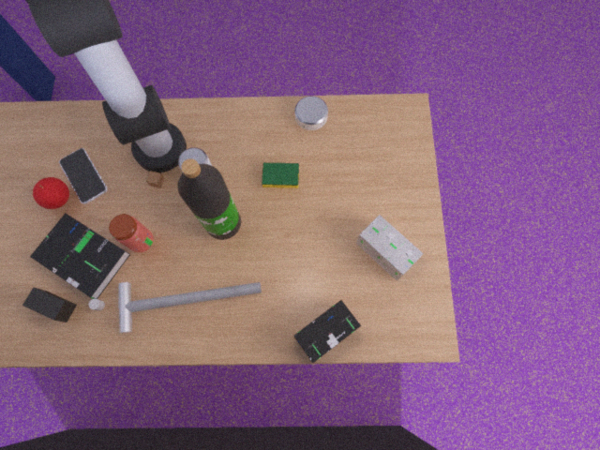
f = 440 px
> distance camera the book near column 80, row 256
1005 mm
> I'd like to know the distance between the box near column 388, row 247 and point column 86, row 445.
1065 mm
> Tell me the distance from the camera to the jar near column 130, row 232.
929 mm
